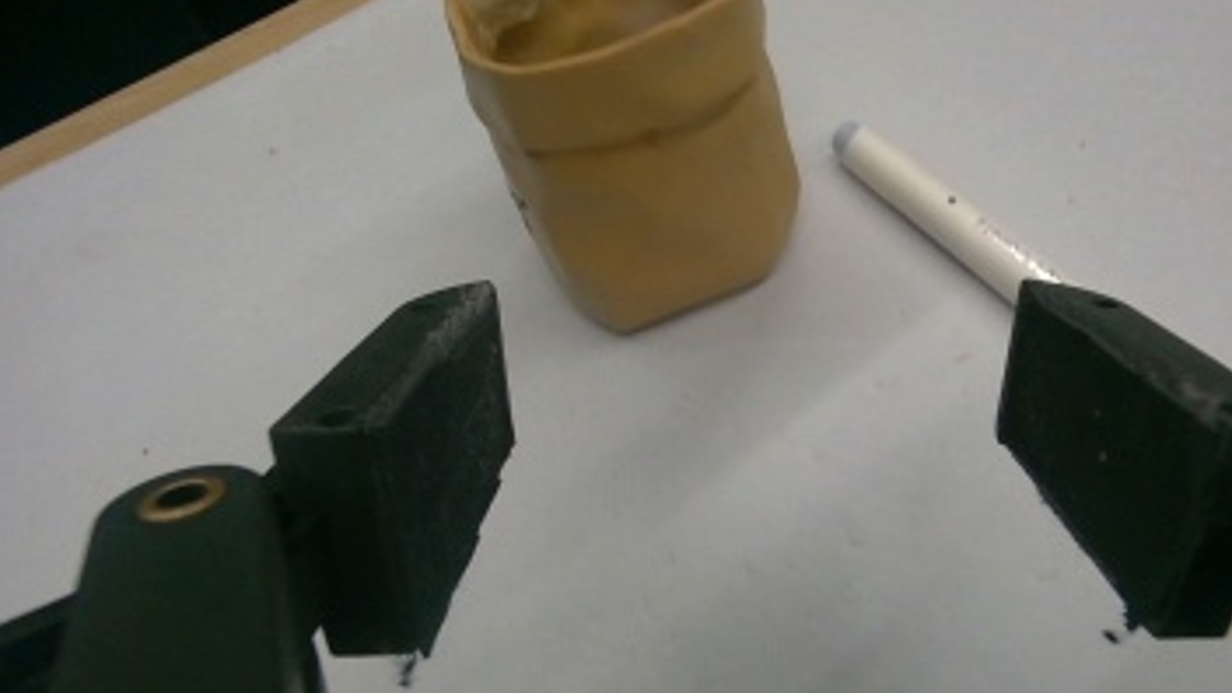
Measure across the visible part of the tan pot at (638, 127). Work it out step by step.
Actual span ≈ 6.6 cm
Edges: (505, 171), (783, 113)
Span in the image = √((783 − 505)² + (171 − 113)²) = 284 px
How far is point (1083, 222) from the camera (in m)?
0.20
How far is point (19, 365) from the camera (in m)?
0.24
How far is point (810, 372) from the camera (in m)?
0.18
